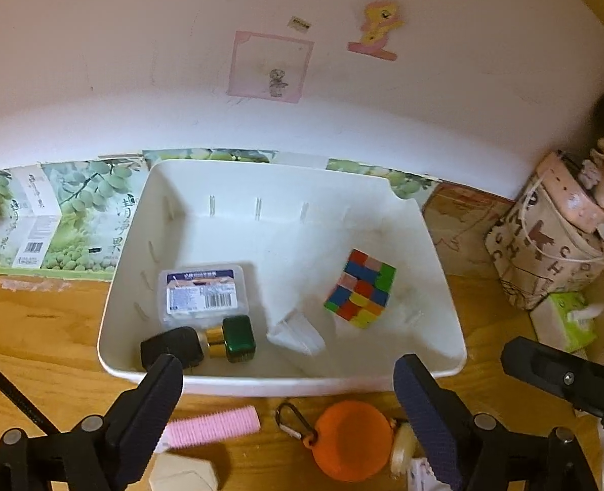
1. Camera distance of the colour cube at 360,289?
11.7 inches.
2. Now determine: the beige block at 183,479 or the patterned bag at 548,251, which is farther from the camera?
The patterned bag.
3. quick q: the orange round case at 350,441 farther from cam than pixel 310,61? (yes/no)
No.
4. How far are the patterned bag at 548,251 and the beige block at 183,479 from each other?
19.5 inches.
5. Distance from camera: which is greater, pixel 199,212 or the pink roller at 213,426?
Pixel 199,212.
